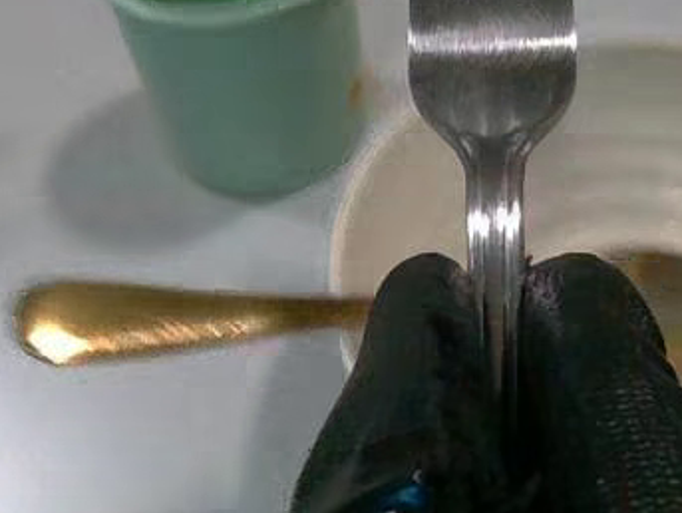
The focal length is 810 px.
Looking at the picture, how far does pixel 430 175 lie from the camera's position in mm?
220

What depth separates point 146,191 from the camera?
304mm

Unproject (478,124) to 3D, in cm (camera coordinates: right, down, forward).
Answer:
(1.9, -1.8, 11.1)

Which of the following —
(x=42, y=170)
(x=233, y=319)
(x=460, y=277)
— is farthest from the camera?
(x=42, y=170)

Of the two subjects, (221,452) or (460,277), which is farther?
(221,452)

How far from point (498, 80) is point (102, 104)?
0.832ft

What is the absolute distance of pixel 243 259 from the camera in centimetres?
27.9

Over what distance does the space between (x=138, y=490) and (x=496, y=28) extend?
17.6cm

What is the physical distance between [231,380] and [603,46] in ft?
0.487

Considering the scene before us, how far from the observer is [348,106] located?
284 mm

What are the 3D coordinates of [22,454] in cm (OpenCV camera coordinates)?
(-9.1, 5.7, 24.9)

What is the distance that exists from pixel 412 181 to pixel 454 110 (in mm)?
104

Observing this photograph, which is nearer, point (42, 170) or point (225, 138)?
point (225, 138)

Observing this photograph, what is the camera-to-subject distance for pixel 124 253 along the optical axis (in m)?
0.288

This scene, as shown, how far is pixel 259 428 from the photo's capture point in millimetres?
242

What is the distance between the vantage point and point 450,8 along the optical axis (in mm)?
116

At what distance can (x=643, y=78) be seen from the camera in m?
0.222
